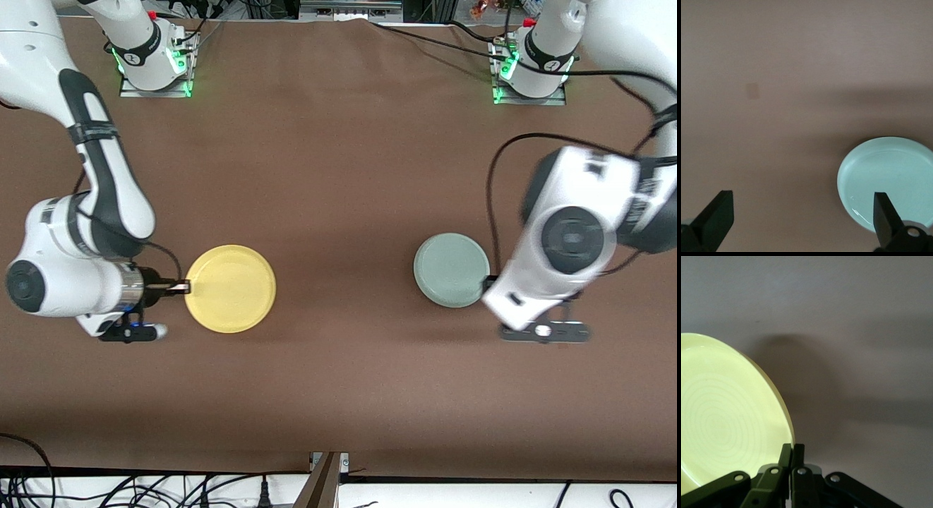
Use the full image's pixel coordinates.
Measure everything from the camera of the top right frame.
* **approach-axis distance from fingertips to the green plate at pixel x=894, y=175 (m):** 0.205
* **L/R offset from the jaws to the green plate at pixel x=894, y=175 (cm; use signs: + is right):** 12.8
